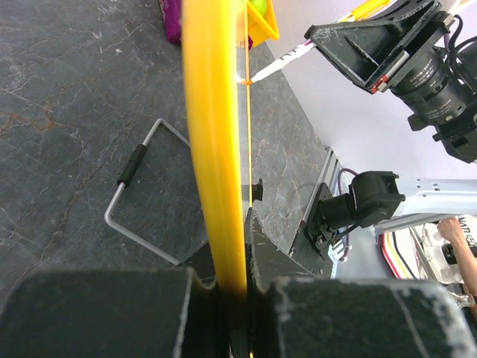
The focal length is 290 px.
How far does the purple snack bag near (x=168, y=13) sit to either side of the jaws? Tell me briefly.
Estimate: 98 mm left.
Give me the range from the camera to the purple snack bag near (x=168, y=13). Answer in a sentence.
The camera is 396 mm from the purple snack bag near (x=168, y=13).
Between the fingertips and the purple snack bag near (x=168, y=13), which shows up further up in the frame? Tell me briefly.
In the frame, the purple snack bag near (x=168, y=13) appears further up.
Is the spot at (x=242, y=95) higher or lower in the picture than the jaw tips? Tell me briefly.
In the picture, the spot at (x=242, y=95) appears higher than the jaw tips.
